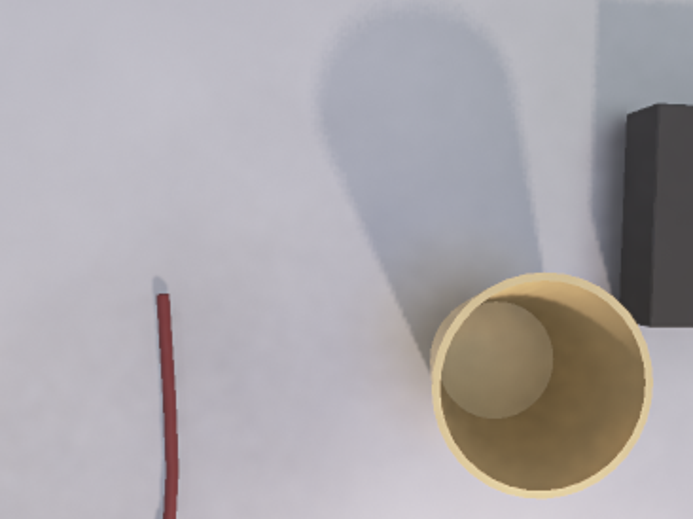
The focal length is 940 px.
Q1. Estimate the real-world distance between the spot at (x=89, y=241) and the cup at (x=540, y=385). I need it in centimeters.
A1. 20.7 centimeters

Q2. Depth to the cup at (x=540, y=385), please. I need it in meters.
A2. 0.416 meters

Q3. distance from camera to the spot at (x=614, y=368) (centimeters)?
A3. 36.4 centimeters

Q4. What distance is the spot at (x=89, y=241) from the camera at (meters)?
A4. 0.404 meters

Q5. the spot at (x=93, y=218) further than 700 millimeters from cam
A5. Nope

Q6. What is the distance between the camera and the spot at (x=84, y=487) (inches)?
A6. 16.0 inches

